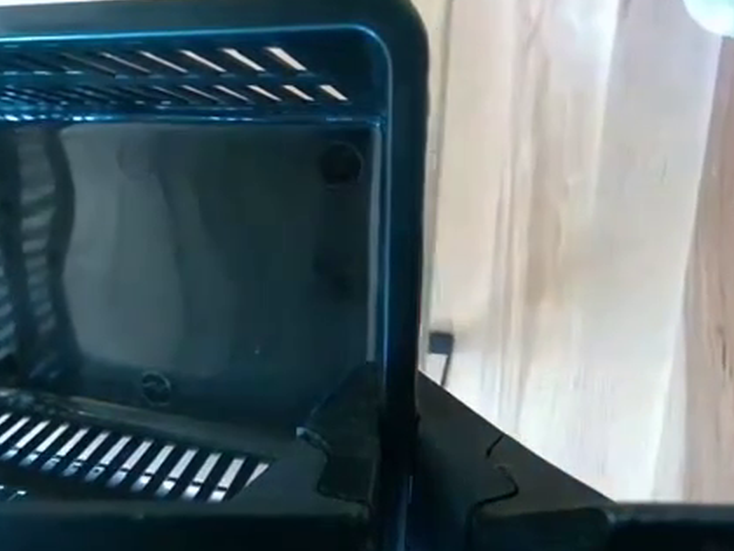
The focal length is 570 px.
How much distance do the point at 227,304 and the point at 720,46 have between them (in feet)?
0.789

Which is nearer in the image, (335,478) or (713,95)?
(335,478)

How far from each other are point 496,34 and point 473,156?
57 mm

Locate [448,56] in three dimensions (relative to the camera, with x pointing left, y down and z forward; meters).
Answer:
(-0.040, -0.106, 0.280)

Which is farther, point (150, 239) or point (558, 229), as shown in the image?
point (558, 229)

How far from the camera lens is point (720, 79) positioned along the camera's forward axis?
257 mm

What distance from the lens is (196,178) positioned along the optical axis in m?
0.208

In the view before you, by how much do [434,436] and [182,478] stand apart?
0.151 m

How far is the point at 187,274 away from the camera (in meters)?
0.218

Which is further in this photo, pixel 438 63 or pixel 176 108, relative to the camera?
pixel 438 63

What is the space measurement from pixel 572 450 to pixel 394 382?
23.9 cm

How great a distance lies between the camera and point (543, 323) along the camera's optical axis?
0.287 meters

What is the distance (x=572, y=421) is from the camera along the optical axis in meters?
0.290

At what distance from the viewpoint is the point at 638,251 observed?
273mm

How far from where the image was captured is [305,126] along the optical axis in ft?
0.631

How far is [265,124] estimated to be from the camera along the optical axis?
0.643ft

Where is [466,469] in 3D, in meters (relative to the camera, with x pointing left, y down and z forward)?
(-0.012, 0.023, 0.066)
